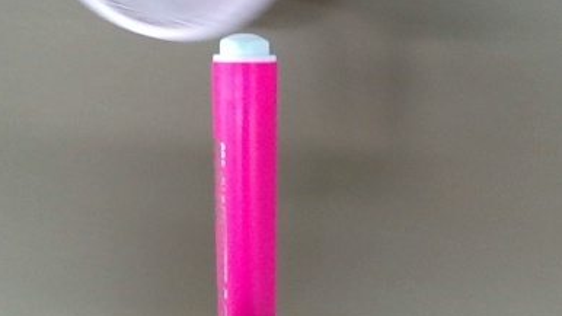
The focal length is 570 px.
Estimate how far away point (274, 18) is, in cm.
29.3
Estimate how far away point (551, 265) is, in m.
0.34
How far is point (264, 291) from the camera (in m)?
0.14
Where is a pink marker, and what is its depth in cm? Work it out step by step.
Position in the image: (245, 70)
Opposite edges: (216, 224), (275, 224)
Apparent size = 275 − 216 = 59 px
Real size ≈ 1.4 cm
Distance = focal length × real size ÷ apparent size = 570 × 1.4 ÷ 59 = 13.5 cm
